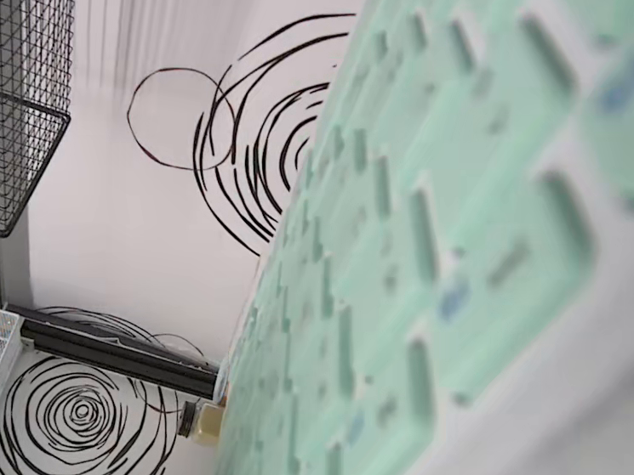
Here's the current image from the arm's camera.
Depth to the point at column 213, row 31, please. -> 52.1 centimeters
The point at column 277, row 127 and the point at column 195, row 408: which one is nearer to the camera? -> The point at column 277, row 127
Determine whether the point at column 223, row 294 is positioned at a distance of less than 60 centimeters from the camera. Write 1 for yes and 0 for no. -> 0
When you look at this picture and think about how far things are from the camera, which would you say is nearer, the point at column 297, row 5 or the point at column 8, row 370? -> The point at column 297, row 5
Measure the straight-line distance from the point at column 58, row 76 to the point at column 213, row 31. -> 15.8 centimeters
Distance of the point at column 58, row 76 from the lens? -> 53.5 centimeters
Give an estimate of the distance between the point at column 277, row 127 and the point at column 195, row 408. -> 34.4 centimeters
